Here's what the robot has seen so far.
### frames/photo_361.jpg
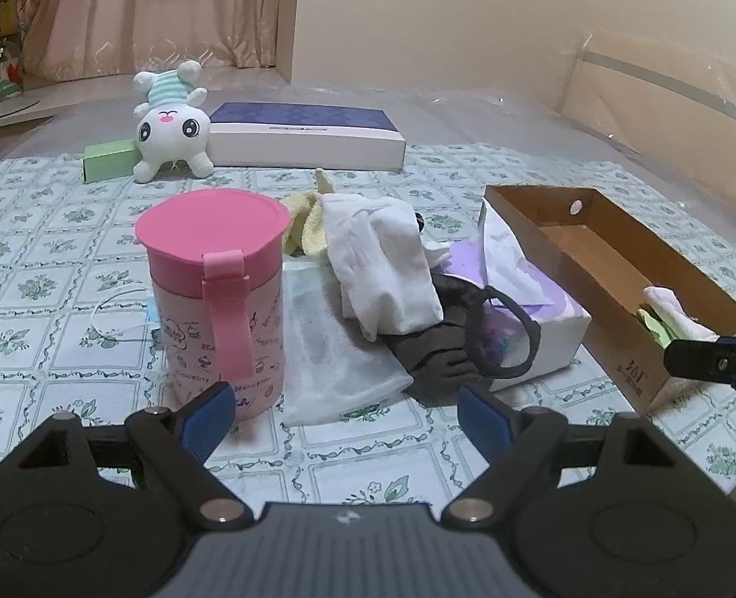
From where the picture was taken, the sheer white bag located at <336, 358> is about 31.0 cm away.
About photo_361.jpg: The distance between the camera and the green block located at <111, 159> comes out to 56.1 cm.
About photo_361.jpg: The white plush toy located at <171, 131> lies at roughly 54.2 cm from the camera.
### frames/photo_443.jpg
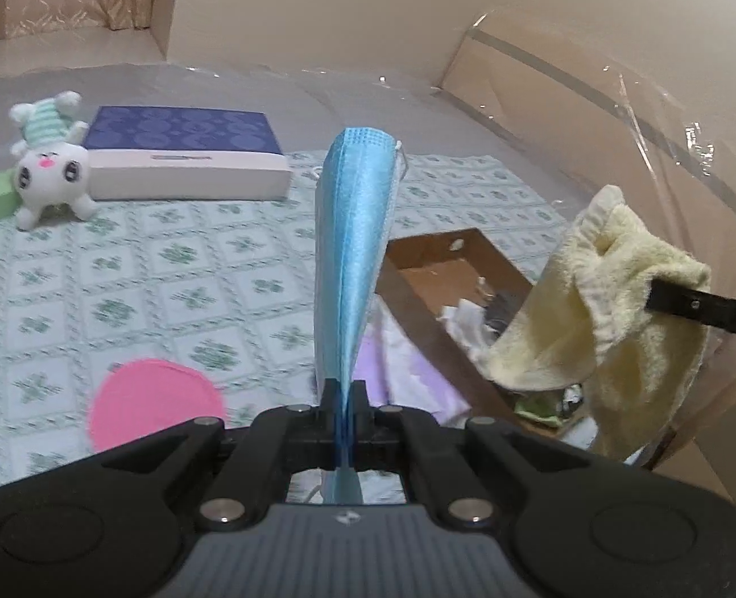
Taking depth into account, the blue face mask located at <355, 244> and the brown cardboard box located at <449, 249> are 54.5 cm apart.
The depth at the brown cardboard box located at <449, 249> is 67.8 cm.
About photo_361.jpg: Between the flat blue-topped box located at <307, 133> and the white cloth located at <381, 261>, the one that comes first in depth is the white cloth.
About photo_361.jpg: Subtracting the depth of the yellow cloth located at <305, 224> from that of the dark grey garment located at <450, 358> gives -12.2 cm.
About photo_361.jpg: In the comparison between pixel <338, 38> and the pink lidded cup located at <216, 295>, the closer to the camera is the pink lidded cup located at <216, 295>.
